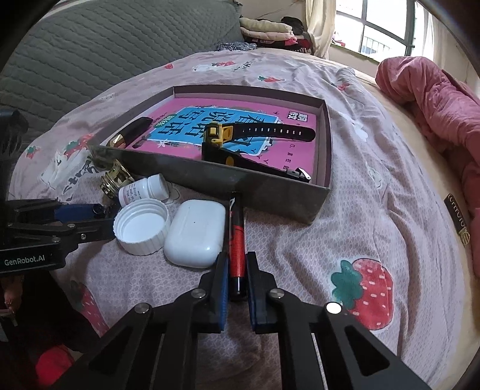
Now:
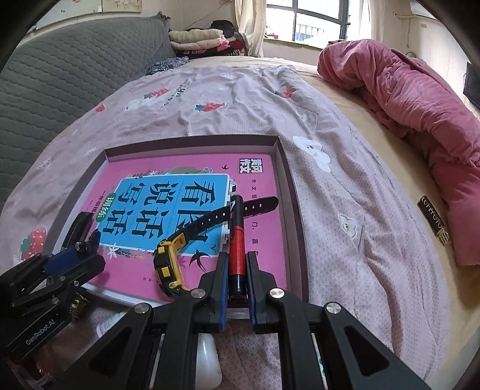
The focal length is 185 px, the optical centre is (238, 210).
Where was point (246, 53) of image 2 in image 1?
[312, 53]
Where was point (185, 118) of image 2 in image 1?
[248, 82]
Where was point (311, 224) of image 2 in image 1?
[341, 157]
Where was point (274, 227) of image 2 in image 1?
[308, 150]
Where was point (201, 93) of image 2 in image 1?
[265, 70]
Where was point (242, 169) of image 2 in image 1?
[290, 116]
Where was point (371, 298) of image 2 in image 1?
[391, 235]
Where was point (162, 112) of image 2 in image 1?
[228, 75]
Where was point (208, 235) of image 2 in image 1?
[251, 143]
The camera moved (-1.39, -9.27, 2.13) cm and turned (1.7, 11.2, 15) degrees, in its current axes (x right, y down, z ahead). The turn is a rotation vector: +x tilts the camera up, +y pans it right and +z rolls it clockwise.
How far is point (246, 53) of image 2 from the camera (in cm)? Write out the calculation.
In image 1: (312, 53)
Lens distortion: too large to triangulate
Estimated depth ≈ 170.6 cm
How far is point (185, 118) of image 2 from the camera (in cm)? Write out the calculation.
In image 1: (248, 82)
Lens distortion: too large to triangulate
Estimated depth ≈ 34.9 cm
